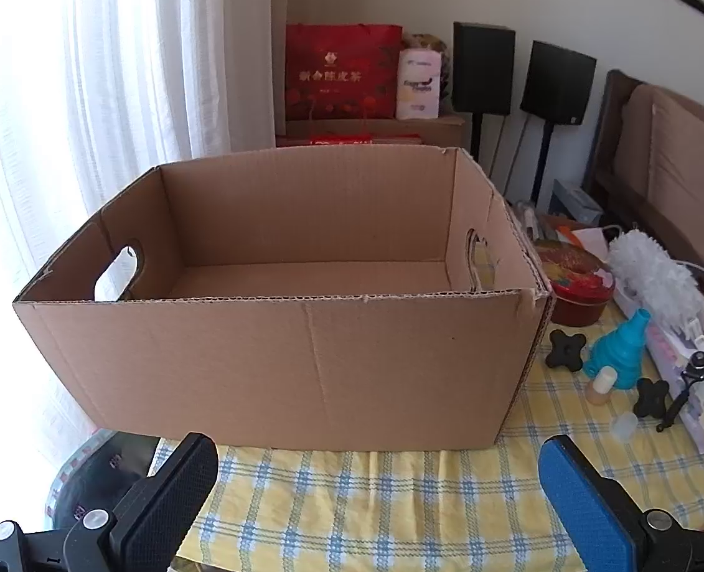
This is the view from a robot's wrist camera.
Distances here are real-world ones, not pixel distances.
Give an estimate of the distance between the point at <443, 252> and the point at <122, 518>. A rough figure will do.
approx. 412 millimeters
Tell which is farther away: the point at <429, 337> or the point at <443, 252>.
the point at <443, 252>
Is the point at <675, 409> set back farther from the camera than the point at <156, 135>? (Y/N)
N
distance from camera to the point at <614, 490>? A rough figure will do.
approx. 64 millimeters
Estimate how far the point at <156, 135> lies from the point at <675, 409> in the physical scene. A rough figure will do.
approx. 595 millimeters
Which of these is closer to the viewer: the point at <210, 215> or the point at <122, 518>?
the point at <122, 518>
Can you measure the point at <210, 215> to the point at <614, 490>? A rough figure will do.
approx. 439 millimeters
